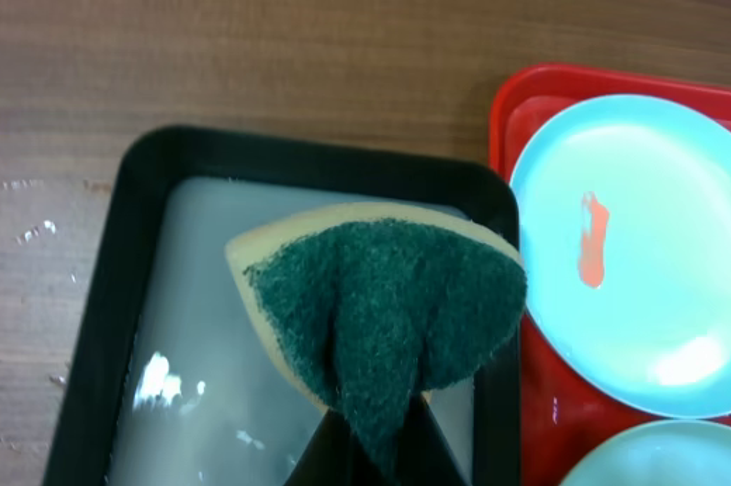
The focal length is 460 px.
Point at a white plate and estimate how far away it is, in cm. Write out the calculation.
Position in the image: (667, 253)
Endpoints: (644, 97), (688, 417)
Size in the image = √((688 - 644)² + (417 - 97)²) = 323 px
True size ≈ 19.0 cm
Depth = focal length × true size / size in the image = 460 × 19.0 / 323 = 27.1 cm
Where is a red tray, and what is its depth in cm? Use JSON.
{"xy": [572, 416], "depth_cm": 24.1}
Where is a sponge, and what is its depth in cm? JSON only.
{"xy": [383, 285], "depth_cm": 7.7}
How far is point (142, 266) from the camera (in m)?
0.22
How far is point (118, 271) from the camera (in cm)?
20.6
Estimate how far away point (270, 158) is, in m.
0.23
